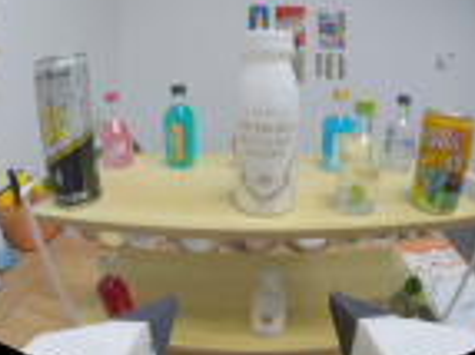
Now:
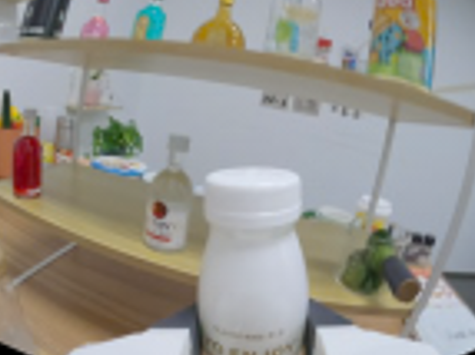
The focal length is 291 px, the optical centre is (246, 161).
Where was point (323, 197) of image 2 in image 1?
hidden
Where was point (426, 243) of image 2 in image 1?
hidden
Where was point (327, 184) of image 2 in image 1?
hidden
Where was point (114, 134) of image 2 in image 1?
hidden
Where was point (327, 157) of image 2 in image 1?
[318, 123]
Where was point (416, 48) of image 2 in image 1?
[455, 185]
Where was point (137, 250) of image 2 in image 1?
[252, 344]
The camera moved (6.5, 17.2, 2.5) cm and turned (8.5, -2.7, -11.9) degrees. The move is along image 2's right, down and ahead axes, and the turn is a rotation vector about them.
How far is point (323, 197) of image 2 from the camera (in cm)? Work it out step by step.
Match in image 1: hidden, so can't triangulate
Estimated depth: about 204.6 cm
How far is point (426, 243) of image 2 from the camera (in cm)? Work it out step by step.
Match in image 1: hidden, so can't triangulate
Estimated depth: about 62.6 cm
